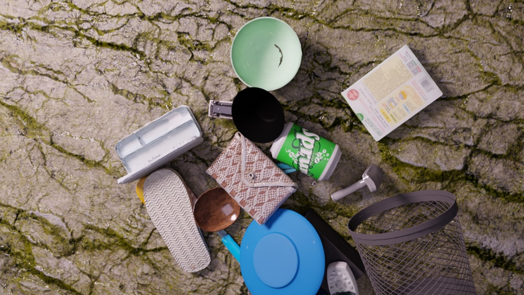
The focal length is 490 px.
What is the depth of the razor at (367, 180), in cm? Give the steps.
Edge pixels: (335, 201), (380, 167)
Actual size across the line of sight ~ 12.3 cm
Size in pixels = sqrt((380 - 335)**2 + (201 - 167)**2) = 56 px
Distance from the camera = focal length * actual size / size in pixels = 490 * 12.3 / 56 = 107.6 cm
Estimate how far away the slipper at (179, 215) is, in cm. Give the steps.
Edge pixels: (154, 171), (203, 268)
Actual size across the line of sight ~ 25.4 cm
Size in pixels = sqrt((203 - 154)**2 + (268 - 171)**2) = 109 px
Distance from the camera = focal length * actual size / size in pixels = 490 * 25.4 / 109 = 114.2 cm
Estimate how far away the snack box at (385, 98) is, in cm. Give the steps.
Edge pixels: (358, 118), (425, 69)
Actual size across the line of sight ~ 17.8 cm
Size in pixels = sqrt((425 - 358)**2 + (118 - 69)**2) = 83 px
Distance from the camera = focal length * actual size / size in pixels = 490 * 17.8 / 83 = 105.1 cm
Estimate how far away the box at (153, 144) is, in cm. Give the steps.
Edge pixels: (117, 182), (202, 132)
Actual size across the line of sight ~ 22.1 cm
Size in pixels = sqrt((202 - 117)**2 + (182 - 132)**2) = 99 px
Distance from the camera = focal length * actual size / size in pixels = 490 * 22.1 / 99 = 109.4 cm
